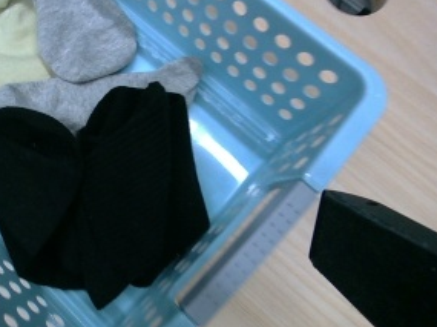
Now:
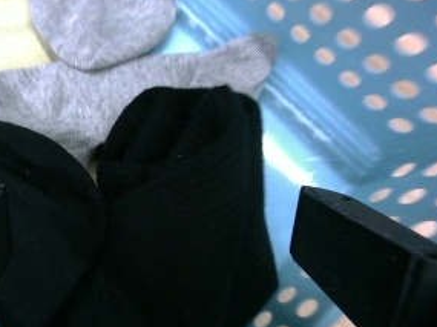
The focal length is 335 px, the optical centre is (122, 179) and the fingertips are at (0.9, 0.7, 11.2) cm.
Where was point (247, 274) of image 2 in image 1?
[182, 208]
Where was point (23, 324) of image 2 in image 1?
[28, 247]
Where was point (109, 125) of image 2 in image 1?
[89, 114]
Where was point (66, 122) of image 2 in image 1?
[60, 113]
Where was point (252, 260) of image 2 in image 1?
[185, 200]
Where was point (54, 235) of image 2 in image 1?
[50, 181]
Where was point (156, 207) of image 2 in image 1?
[114, 155]
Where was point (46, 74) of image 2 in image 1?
[48, 85]
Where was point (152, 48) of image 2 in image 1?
[120, 69]
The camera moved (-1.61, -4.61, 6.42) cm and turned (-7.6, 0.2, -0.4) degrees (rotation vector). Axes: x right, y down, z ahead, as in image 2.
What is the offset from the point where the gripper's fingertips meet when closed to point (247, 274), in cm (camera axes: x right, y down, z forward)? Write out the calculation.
In image 1: (182, 208)
Lens distortion: small
Corrected for the turn = (182, 208) rotated by (7.6, -0.2, 0.4) degrees = (181, 164)
Parallax in y = 164 - 274 = -110 px
Pixels from centre = 164 - 179 = -15 px
Depth = (focal length × move down - pixels from centre × move ahead) / parallax = (335 × (-4.61) - (-15) × 6.42) / (-110) = (-1544.35 - (-96.3)) / (-110) = -1448.05 / (-110) = 13.2 cm
Right of the camera = (x - centre x) × depth / focal length = (247 - 122) × 13.2 / 335 = 4.9 cm
Down from the camera = (y - centre y) × depth / focal length = (274 - 179) × 13.2 / 335 = 3.7 cm
Offset = (right, down, depth) - fingertips = (4.9, 3.7, 13.2) - (0.9, 0.7, 11.2) = (4.0, 3.0, 2.0) cm
Would closing now pinch that exact spot? no
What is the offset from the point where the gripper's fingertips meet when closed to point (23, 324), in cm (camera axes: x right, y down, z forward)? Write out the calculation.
In image 1: (28, 247)
Lens distortion: small
Corrected for the turn = (28, 247) rotated by (7.6, -0.2, 0.4) degrees = (28, 201)
Parallax in y = 201 - 324 = -123 px
Pixels from centre = 201 - 179 = 22 px
Depth = (focal length × move down - pixels from centre × move ahead) / parallax = (335 × (-4.61) - 22 × 6.42) / (-123) = (-1544.35 - 141.24) / (-123) = -1685.59 / (-123) = 13.7 cm
Right of the camera = (x - centre x) × depth / focal length = (23 - 122) × 13.7 / 335 = -4.0 cm
Down from the camera = (y - centre y) × depth / focal length = (324 - 179) × 13.7 / 335 = 5.9 cm
Offset = (right, down, depth) - fingertips = (-4.0, 5.9, 13.7) - (0.9, 0.7, 11.2) = (-4.9, 5.2, 2.5) cm
Would closing now pinch that exact spot? no
